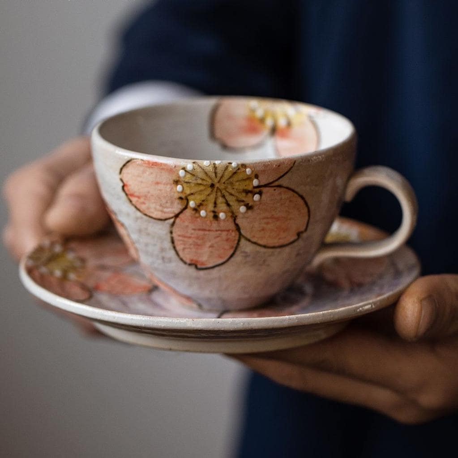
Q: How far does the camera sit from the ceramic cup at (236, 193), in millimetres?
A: 299 millimetres, roughly.
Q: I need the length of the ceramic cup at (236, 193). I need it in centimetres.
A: Approximately 11 centimetres.
